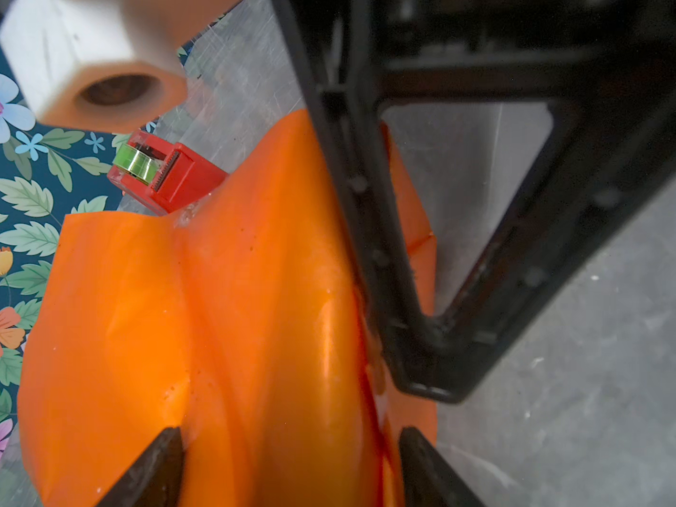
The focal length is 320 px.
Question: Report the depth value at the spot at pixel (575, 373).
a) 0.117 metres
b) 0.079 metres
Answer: a) 0.117 metres

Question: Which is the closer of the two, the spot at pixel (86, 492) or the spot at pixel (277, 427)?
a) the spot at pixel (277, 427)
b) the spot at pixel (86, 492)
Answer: a) the spot at pixel (277, 427)

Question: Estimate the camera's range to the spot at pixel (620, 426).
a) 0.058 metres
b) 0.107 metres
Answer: b) 0.107 metres

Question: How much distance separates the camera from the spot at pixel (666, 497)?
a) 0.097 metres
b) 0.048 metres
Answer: a) 0.097 metres

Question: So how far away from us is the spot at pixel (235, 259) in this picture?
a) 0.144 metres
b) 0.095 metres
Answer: b) 0.095 metres

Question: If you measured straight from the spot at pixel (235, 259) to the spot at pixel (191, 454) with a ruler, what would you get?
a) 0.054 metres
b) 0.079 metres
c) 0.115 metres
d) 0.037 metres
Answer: a) 0.054 metres

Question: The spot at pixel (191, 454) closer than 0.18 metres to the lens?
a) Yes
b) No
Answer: a) Yes

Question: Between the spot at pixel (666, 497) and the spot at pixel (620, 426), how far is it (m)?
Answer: 0.016 metres.

